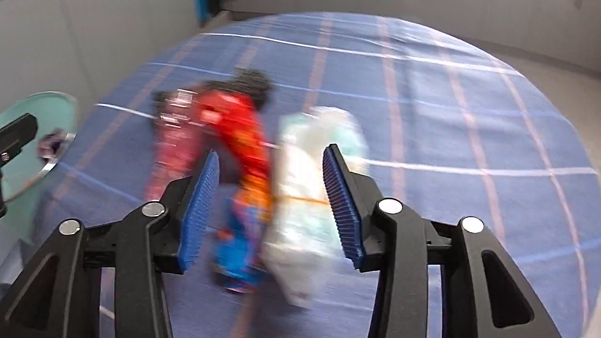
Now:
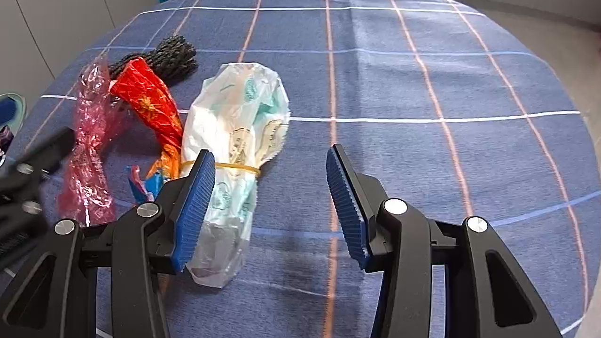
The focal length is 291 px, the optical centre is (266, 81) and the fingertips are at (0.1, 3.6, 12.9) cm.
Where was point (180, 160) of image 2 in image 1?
[272, 193]
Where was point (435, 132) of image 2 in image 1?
[478, 181]
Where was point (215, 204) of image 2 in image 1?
[310, 234]
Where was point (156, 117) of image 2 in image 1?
[244, 149]
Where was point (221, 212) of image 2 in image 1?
[319, 243]
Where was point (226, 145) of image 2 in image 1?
[318, 184]
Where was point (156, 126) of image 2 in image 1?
[244, 158]
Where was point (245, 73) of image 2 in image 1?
[331, 117]
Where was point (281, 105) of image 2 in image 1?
[360, 149]
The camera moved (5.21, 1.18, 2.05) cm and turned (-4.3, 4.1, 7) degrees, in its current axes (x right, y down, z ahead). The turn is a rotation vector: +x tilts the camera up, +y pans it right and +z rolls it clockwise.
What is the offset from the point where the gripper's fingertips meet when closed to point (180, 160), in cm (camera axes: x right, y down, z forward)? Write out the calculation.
In image 1: (272, 193)
Lens distortion: too large to triangulate
Estimated depth: about 18.2 cm
Right of the camera: about -5.7 cm
Down from the camera: about 5.2 cm
Offset = (right, down, depth) - fingertips = (-5.7, 5.2, 18.2) - (0.1, 3.6, 12.9) = (-5.8, 1.6, 5.3) cm
Would the fingertips close on that exact spot? no
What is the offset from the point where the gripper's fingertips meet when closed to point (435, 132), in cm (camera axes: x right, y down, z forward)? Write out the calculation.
In image 1: (478, 181)
Lens distortion: too large to triangulate
Estimated depth: about 18.8 cm
Right of the camera: about 12.5 cm
Down from the camera: about 3.8 cm
Offset = (right, down, depth) - fingertips = (12.5, 3.8, 18.8) - (0.1, 3.6, 12.9) = (12.4, 0.2, 5.9) cm
Would the fingertips close on that exact spot? no
